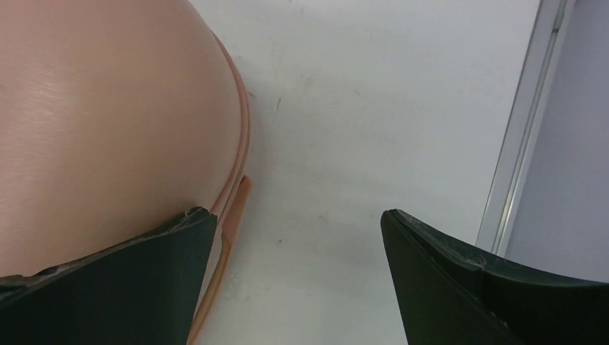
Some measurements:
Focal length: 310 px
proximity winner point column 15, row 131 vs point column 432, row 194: point column 15, row 131
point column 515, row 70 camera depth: 13.9 in
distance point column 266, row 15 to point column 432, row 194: 10.5 in
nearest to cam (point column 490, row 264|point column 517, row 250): point column 490, row 264
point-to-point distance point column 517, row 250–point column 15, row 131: 18.1 in
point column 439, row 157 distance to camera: 13.7 in
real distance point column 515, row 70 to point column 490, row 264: 14.5 in
